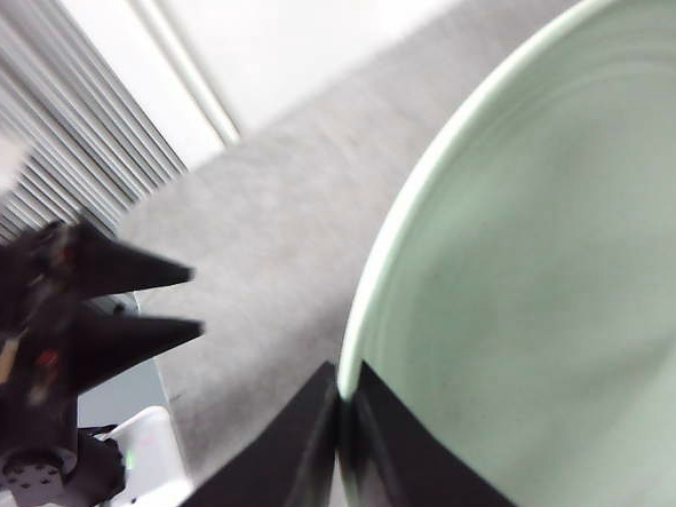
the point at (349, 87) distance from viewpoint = 730 mm
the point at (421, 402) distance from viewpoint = 145 mm
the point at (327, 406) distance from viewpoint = 98 mm
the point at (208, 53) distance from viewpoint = 1448 mm
